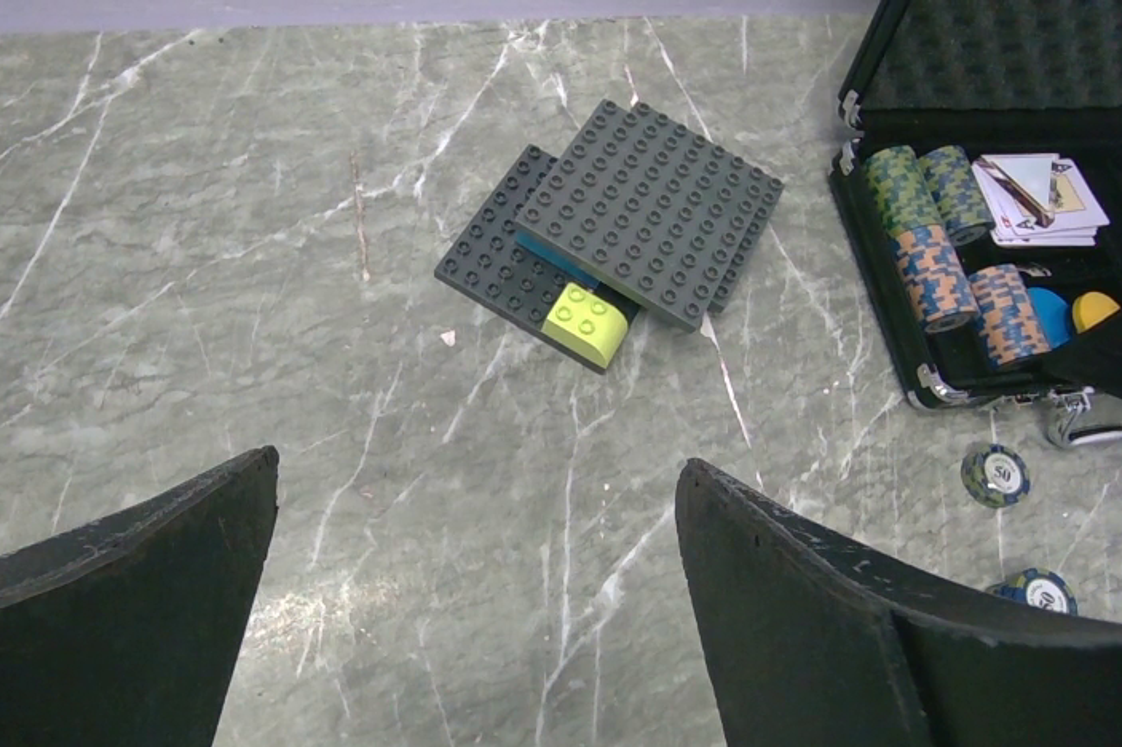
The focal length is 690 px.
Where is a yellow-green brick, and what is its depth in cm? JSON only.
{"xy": [586, 326], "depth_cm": 42.6}
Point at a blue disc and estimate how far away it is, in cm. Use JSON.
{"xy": [1052, 307], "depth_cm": 50.4}
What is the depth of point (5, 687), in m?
0.068
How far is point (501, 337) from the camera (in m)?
0.448
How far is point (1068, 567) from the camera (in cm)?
44.7
